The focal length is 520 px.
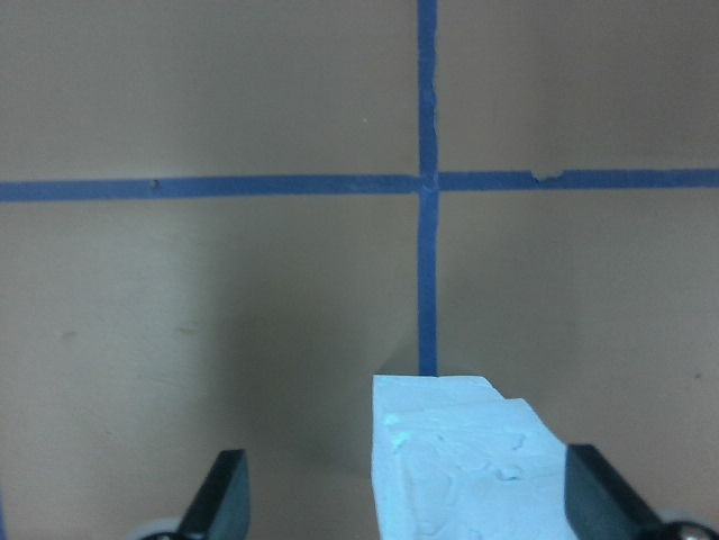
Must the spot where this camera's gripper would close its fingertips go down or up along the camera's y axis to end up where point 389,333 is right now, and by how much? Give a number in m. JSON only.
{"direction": "up", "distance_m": 0.025}

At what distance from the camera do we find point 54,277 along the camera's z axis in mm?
266

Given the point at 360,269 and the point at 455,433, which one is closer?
the point at 455,433

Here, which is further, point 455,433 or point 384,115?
point 384,115

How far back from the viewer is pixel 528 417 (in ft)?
0.740

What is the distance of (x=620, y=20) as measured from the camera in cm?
26.2

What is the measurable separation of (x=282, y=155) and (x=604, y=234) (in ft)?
0.571

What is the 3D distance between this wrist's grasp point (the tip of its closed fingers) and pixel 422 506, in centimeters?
2.7

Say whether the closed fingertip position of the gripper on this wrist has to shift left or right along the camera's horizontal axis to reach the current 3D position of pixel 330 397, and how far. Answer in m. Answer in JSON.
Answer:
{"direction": "left", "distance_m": 0.030}

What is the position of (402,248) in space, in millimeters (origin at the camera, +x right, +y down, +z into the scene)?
(21, -13, 272)

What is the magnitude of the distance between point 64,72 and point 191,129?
2.59 inches

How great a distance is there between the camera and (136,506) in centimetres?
28.5

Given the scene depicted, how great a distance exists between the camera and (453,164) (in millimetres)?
268

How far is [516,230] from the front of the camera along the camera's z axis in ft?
0.898

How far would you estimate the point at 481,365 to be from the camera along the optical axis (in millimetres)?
283

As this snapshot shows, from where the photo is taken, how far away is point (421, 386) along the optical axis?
0.264 metres

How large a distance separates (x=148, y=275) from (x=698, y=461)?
1.058 feet

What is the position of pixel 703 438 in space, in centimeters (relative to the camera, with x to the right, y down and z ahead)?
(19.5, 9.5, 29.6)

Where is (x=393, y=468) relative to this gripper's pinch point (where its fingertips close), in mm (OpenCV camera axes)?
(-1, 17, 39)

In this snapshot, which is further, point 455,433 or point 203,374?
point 203,374

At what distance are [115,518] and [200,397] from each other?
3.32 inches

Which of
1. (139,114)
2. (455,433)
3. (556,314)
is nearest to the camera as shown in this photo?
(455,433)

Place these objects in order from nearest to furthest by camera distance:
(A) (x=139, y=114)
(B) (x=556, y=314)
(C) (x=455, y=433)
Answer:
(C) (x=455, y=433)
(A) (x=139, y=114)
(B) (x=556, y=314)

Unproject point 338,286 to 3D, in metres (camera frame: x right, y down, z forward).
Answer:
(-0.012, 0.007, 0.273)

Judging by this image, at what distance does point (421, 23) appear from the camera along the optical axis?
0.844 ft

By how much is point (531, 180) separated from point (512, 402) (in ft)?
0.370

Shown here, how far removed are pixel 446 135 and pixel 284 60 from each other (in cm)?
8.9
